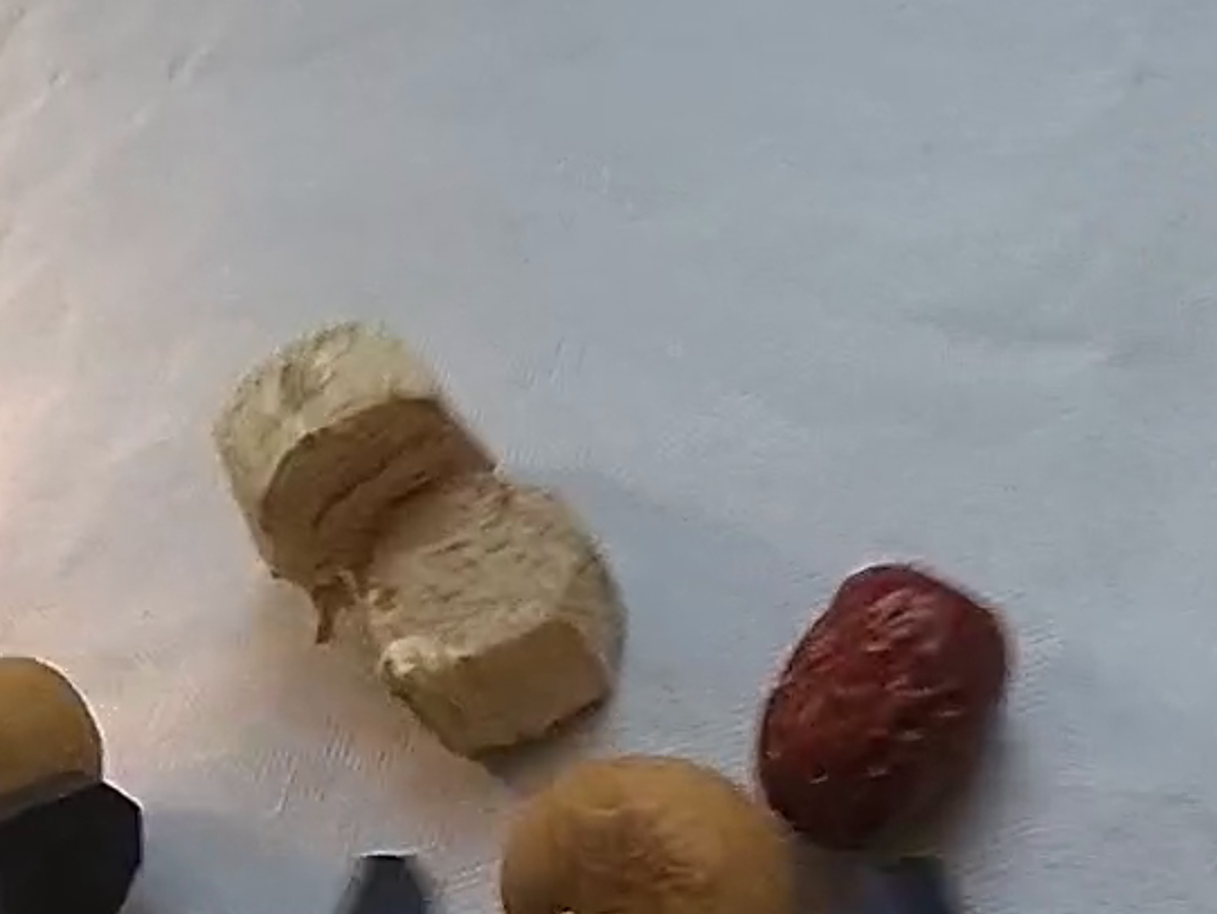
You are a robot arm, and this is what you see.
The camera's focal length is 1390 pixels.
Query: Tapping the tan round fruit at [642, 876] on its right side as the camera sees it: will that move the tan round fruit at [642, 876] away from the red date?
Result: yes
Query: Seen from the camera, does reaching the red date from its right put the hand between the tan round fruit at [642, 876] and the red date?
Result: no
